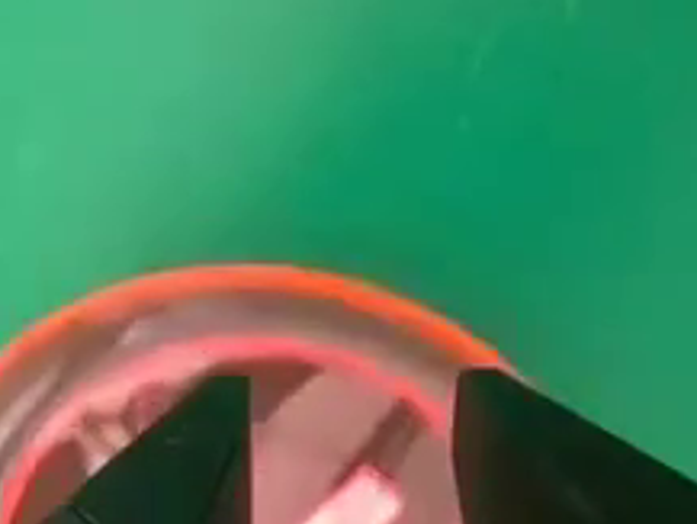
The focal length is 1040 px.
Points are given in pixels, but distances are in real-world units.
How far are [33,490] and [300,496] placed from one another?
0.059 meters

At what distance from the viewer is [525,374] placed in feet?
0.725

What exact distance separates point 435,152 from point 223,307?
0.054 metres

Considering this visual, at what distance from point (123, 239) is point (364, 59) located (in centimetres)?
6.2

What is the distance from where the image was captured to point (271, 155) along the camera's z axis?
21.3cm

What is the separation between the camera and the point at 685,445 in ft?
0.733

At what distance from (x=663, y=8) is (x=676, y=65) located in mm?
11

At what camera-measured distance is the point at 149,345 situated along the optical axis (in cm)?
21.8

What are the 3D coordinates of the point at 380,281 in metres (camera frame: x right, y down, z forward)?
(0.006, 0.004, 0.217)

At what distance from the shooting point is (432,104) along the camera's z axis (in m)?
0.210

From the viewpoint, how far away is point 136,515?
2.80 inches

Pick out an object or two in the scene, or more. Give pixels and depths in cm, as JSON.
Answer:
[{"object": "plate", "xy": [313, 467], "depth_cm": 22.1}]

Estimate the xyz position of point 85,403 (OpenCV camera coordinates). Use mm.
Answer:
(-57, 30, 220)

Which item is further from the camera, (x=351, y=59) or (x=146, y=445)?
(x=351, y=59)

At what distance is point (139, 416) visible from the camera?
0.724 ft

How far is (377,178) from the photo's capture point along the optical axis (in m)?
0.213

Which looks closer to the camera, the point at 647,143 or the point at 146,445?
the point at 146,445
